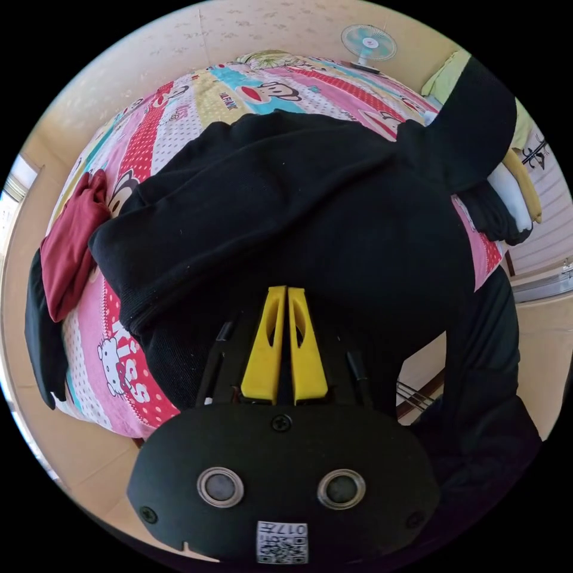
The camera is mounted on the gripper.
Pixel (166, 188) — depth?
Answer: Approximately 171 mm.
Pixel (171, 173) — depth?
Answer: Approximately 176 mm.
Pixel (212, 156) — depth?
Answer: Approximately 182 mm.
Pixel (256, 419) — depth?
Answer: Approximately 46 mm.
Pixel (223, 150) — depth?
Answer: Approximately 182 mm.
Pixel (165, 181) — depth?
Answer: Approximately 172 mm.
